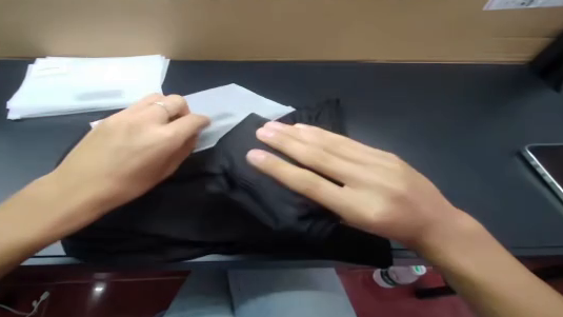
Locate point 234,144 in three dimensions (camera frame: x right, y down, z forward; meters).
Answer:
(-0.037, -0.016, 0.260)

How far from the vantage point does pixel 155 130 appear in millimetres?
237

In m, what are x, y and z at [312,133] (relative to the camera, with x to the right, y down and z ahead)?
(0.023, -0.027, 0.266)

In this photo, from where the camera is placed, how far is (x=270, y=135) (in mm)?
262

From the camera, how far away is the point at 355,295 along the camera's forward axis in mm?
1203

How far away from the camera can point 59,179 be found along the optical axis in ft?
0.756

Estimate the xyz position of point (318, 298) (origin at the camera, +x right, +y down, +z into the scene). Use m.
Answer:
(0.039, 0.207, 0.429)

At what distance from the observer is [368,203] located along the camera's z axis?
0.228 m

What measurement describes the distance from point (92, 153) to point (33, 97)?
28.1 cm

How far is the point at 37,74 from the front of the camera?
432 millimetres

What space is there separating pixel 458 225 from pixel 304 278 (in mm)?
232

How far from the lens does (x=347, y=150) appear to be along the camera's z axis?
0.251 metres

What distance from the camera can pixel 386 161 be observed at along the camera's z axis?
0.823ft

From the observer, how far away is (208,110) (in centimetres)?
35.6
